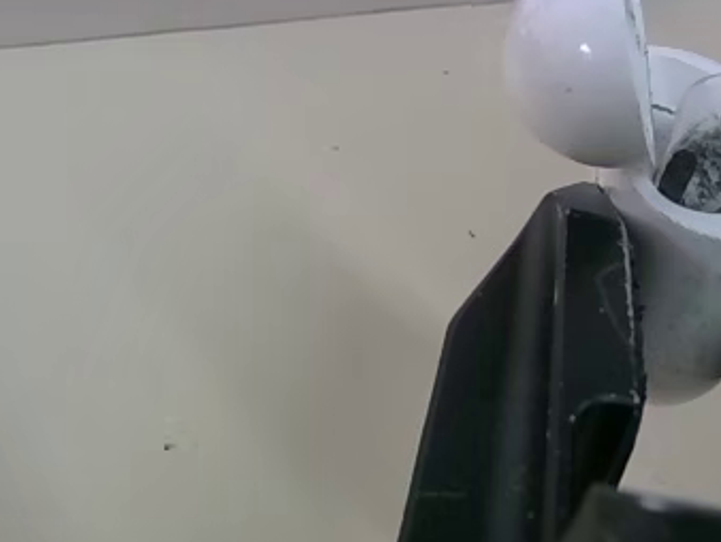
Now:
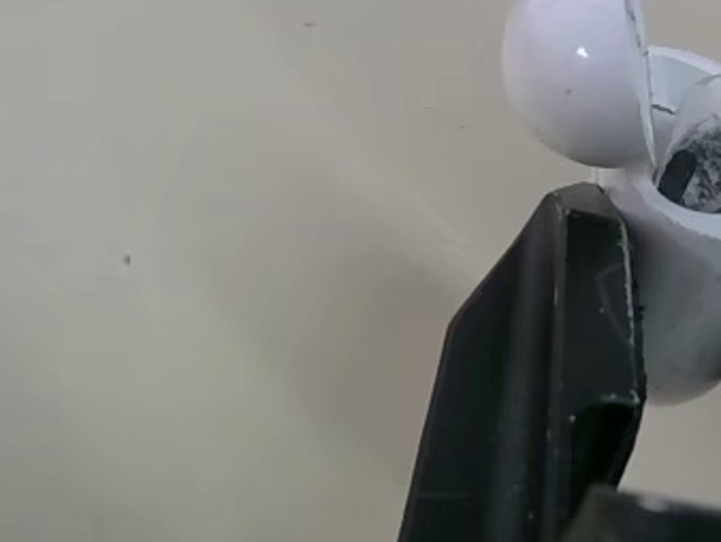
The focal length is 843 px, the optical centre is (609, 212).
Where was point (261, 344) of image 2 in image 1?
[323, 541]
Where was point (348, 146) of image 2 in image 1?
[396, 288]
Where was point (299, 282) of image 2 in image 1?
[359, 460]
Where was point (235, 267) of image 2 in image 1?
[288, 444]
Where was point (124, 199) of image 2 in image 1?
[162, 362]
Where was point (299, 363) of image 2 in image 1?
out of view
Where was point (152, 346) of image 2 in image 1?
out of view
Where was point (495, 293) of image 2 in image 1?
on the gripper
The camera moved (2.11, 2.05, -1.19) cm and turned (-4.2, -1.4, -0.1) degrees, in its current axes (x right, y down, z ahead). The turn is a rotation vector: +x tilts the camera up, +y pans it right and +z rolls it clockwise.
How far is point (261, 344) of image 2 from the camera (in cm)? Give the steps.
Same point in image 1: (323, 541)
Lens distortion: small
Corrected for the turn = (323, 541) rotated by (4.2, 1.4, 0.1) degrees = (352, 469)
Parallax in y = 469 - 344 = 125 px
Pixels from centre = 469 - 212 = 257 px
Depth = (focal length * move down - pixels from centre * move ahead) / parallax = (843 * 2.05 - 257 * (-1.19)) / 125 = (1728.15 - (-305.83)) / 125 = 2033.98 / 125 = 16.3 cm
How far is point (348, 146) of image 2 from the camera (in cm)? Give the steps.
Same point in image 1: (396, 288)
Lens distortion: small
Corrected for the turn = (396, 288) rotated by (4.2, 1.4, 0.1) degrees = (418, 225)
Parallax in y = 225 - 146 = 79 px
Pixels from centre = 225 - 212 = 13 px
Depth = (focal length * move down - pixels from centre * move ahead) / parallax = (843 * 2.05 - 13 * (-1.19)) / 79 = (1728.15 - (-15.47)) / 79 = 1743.62 / 79 = 22.1 cm
